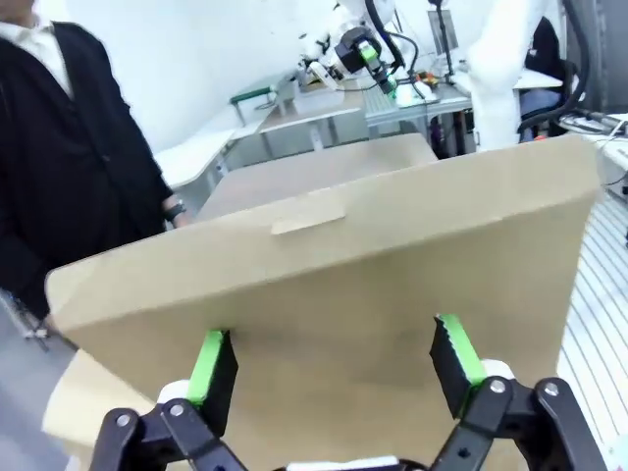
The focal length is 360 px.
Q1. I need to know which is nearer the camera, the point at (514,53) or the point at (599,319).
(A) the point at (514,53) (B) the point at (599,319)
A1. B

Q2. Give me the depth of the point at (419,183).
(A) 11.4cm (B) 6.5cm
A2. A

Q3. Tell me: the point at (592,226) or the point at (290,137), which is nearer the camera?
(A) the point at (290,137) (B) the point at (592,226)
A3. B

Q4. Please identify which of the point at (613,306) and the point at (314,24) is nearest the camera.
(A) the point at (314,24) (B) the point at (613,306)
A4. B

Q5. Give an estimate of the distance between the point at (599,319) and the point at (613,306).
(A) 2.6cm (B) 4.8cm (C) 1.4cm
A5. B

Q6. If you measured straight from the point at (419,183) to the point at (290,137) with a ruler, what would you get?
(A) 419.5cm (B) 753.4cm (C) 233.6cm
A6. C

